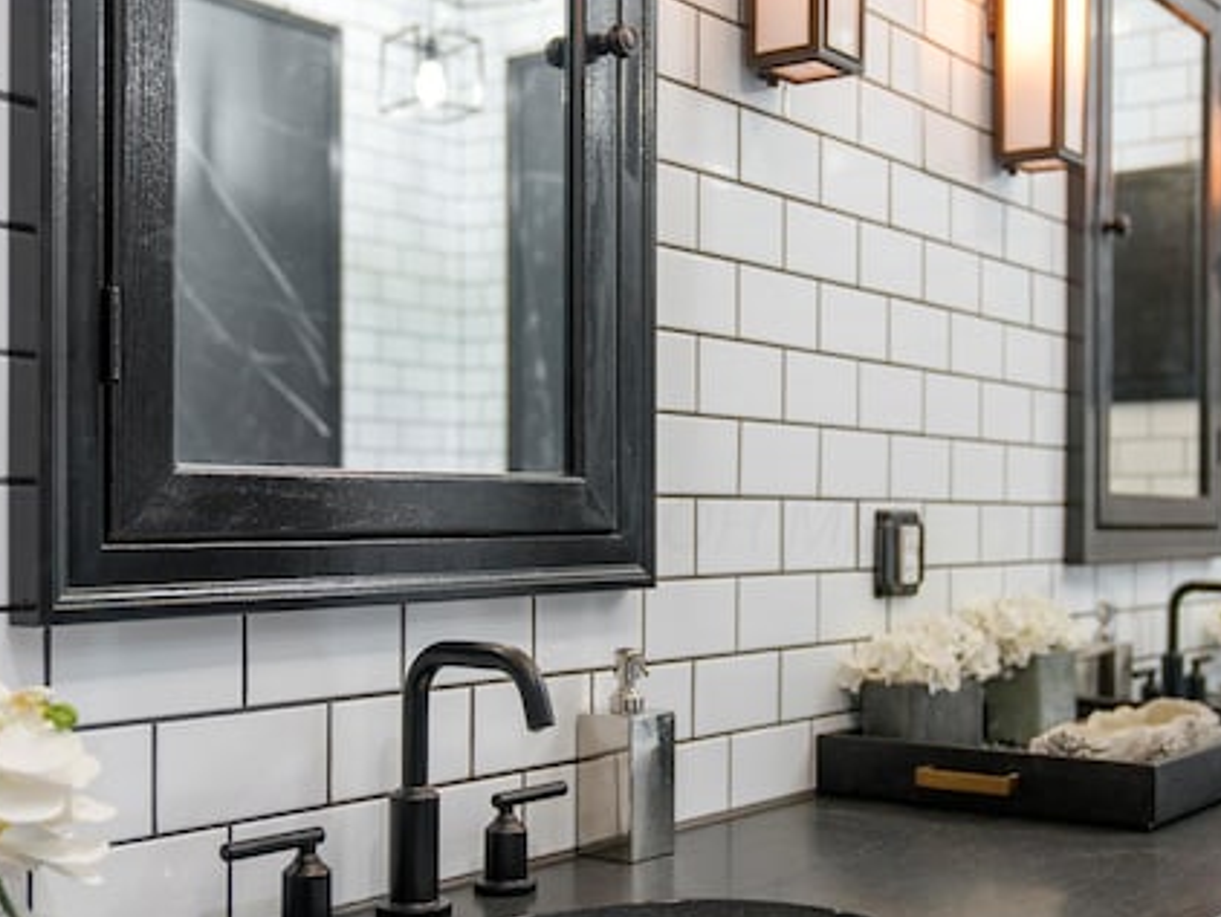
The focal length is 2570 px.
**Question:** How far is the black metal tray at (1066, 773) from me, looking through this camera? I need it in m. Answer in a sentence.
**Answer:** The black metal tray at (1066, 773) sits about 2.17m away.

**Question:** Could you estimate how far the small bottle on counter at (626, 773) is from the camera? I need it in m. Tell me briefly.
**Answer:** Roughly 1.96m.

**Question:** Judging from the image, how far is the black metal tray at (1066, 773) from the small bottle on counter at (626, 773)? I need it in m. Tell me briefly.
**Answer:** Best guess: 0.42m.

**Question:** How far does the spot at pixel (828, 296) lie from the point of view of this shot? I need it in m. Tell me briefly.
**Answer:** Approximately 2.32m.

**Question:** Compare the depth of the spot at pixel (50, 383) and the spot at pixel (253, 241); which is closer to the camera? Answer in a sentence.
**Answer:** The spot at pixel (50, 383) is the nearer one.

